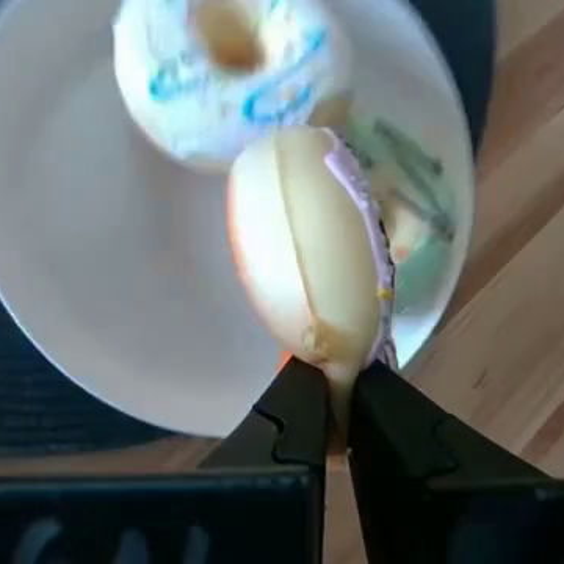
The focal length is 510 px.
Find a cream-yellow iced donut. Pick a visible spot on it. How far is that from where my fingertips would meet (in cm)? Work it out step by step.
Where the fingertips would meet: pixel (346, 376), depth ≈ 11.0 cm
Cream-yellow iced donut: pixel (231, 65), depth ≈ 16.6 cm
Forward = object depth − fingertip depth = 16.6 − 11.0 = 5.6 cm
Right of the fingertips ≈ -3.3 cm
Down from the fingertips ≈ -9.2 cm
Straight-line distance = √(forward² + right² + down²) = √(5.6² + (-3.3)² + (-9.2)²) = 11.3 cm
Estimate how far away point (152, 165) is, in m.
0.198
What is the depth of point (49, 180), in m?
0.182
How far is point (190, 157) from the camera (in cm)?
16.2
